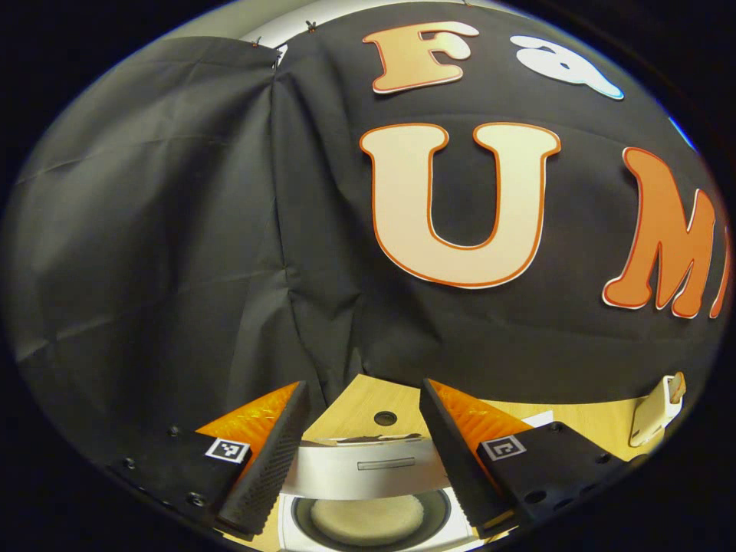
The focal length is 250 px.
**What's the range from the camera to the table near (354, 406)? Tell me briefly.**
513 millimetres, roughly.

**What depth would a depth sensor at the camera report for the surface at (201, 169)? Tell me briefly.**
Depth: 363 millimetres.

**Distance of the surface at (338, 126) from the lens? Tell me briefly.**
Roughly 402 millimetres from the viewpoint.

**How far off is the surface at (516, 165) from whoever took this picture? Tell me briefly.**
About 249 millimetres from the camera.

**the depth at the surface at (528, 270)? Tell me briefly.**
Looks like 284 millimetres.

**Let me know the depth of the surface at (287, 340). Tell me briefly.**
About 550 millimetres.

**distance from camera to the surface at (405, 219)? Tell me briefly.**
I'd estimate 369 millimetres.

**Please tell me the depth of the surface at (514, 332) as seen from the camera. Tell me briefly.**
Somewhere near 321 millimetres.

